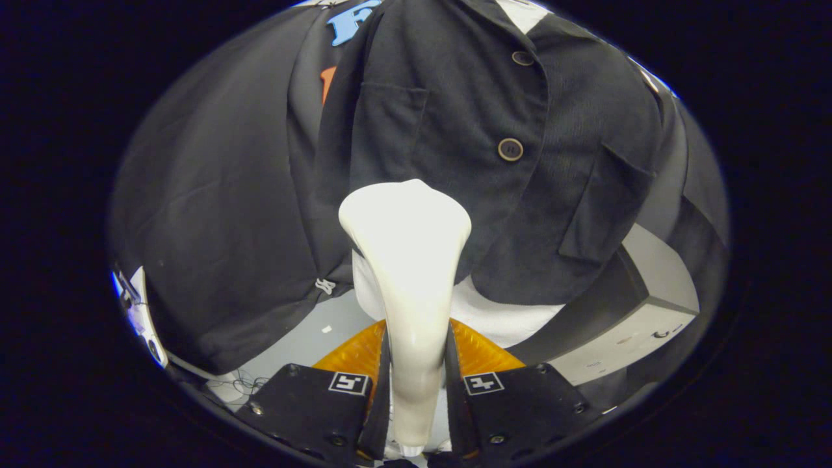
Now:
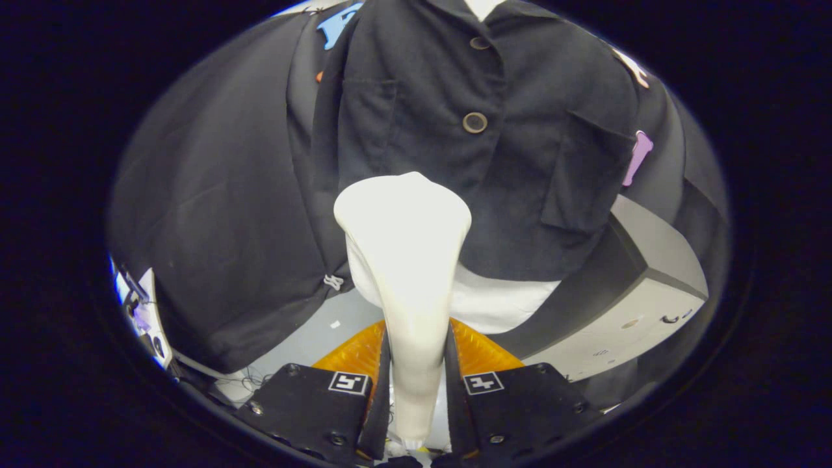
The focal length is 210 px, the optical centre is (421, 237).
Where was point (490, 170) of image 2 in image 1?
[521, 202]
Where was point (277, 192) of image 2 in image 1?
[273, 193]
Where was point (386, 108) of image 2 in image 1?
[412, 121]
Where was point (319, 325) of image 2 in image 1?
[310, 329]
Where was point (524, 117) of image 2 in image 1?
[559, 148]
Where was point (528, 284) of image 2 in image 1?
[535, 307]
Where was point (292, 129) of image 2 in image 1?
[291, 128]
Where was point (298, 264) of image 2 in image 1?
[290, 267]
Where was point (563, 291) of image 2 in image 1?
[566, 313]
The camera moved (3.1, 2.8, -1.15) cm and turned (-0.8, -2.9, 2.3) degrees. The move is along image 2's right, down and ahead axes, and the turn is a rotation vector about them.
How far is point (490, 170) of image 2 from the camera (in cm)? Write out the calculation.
Match in image 1: (521, 202)
Lens distortion: too large to triangulate
Depth by eye: about 17.7 cm
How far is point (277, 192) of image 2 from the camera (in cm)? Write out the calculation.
Match in image 1: (273, 193)
Lens distortion: too large to triangulate
Depth by eye: about 72.9 cm
